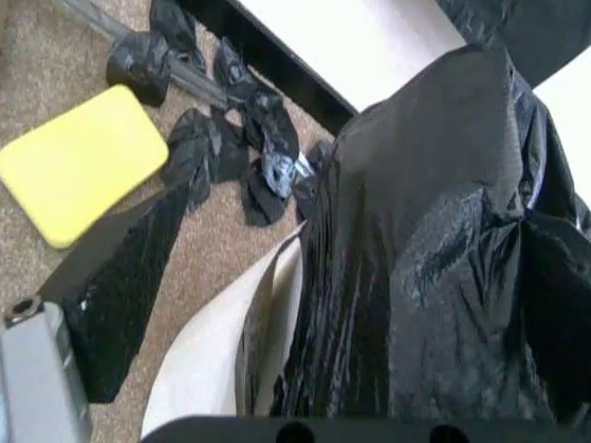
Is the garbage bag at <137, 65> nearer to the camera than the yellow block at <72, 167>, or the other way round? yellow block
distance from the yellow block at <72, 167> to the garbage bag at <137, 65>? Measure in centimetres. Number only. 9.7
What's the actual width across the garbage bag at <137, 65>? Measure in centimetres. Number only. 5.6
